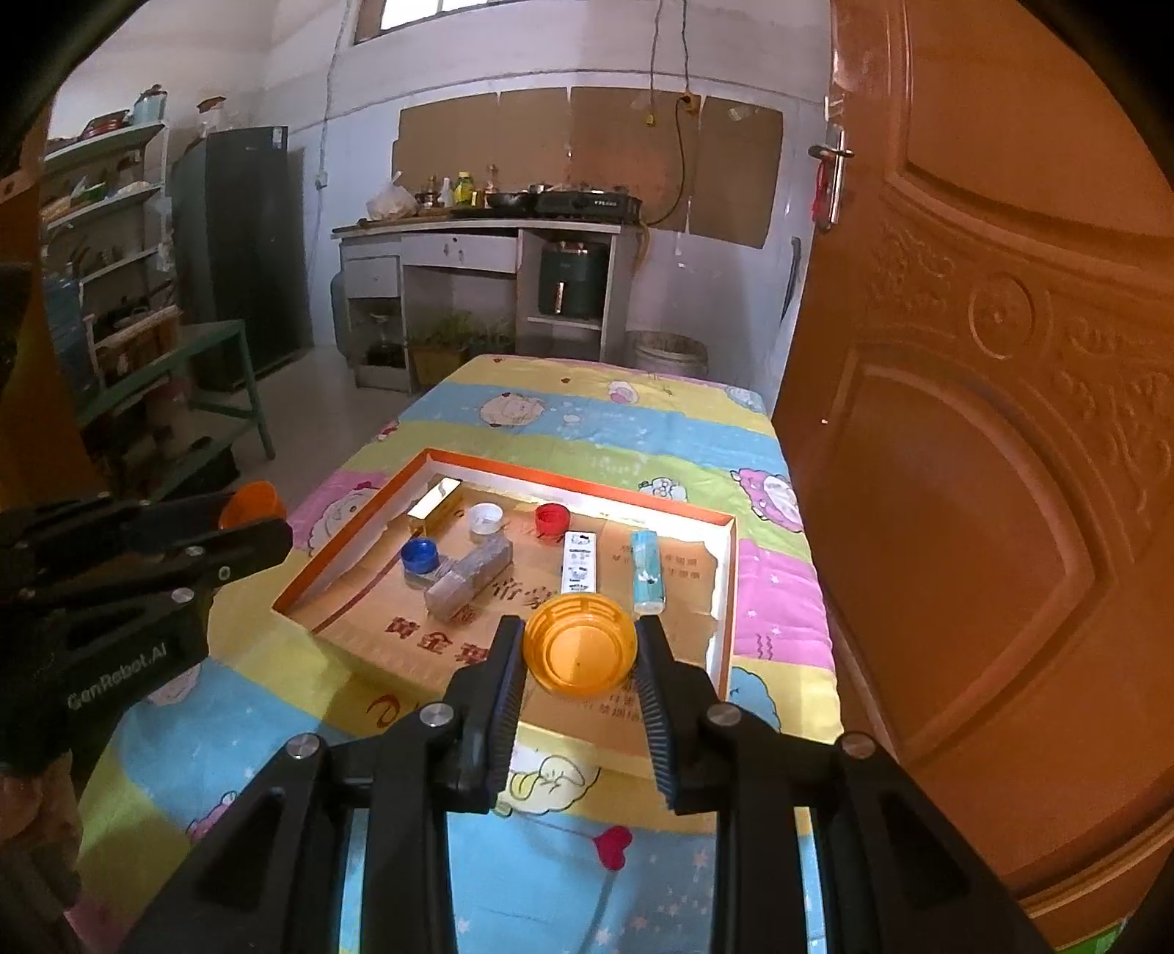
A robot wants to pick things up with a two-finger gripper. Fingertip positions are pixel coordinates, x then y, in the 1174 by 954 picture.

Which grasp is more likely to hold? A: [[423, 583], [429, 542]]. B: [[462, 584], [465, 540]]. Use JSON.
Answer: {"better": "A", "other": "misses"}

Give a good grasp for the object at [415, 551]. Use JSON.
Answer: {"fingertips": [[390, 569], [453, 555]]}

